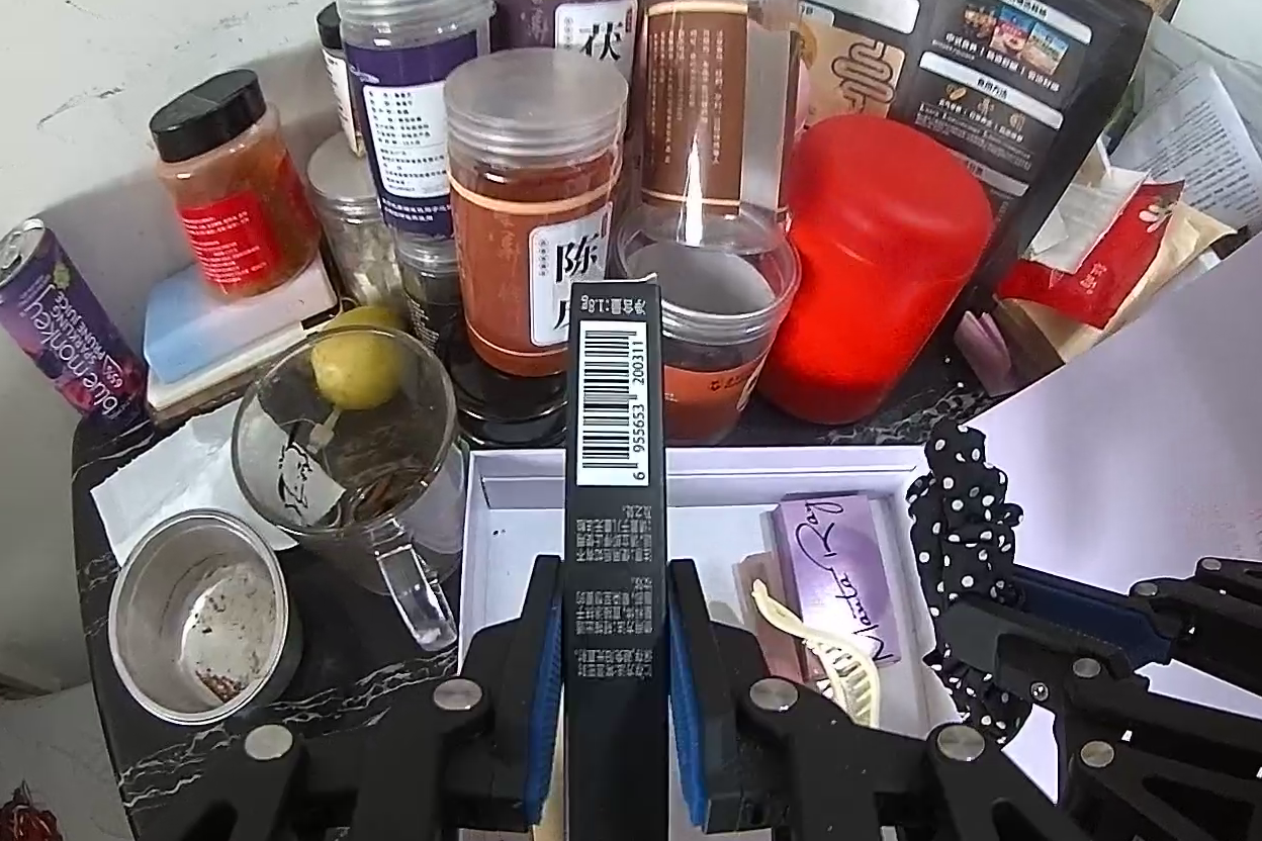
Considering true physical size, which is larger: the slim black barcoded carton seen at (x=613, y=580) or the white barcode label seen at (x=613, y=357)?
the slim black barcoded carton

Measured against the lilac box seen at (x=826, y=544), does the white barcode label sit left or right in the frame?
left

Going by the image alone, is the lilac box seen at (x=826, y=544) on the right or the left of the slim black barcoded carton seen at (x=613, y=580)?
right

